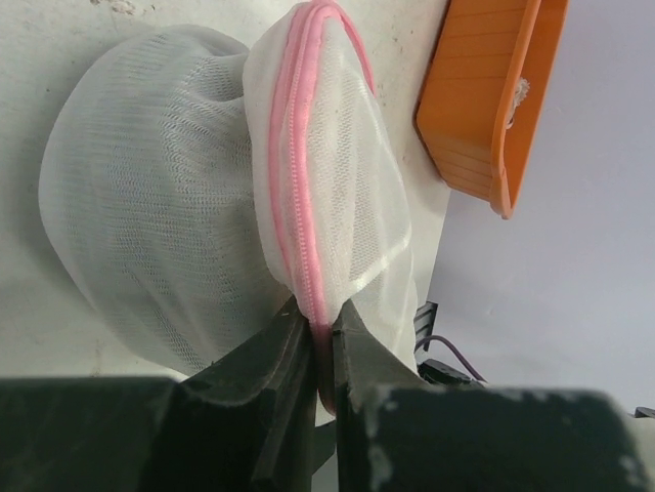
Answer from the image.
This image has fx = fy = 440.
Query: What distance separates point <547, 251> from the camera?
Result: around 72.1 cm
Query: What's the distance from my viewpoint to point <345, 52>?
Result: around 13.9 cm
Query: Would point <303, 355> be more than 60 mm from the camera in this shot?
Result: yes
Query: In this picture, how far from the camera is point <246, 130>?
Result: around 13.1 cm
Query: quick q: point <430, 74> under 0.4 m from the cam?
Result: no
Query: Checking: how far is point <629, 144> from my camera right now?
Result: around 66.3 cm
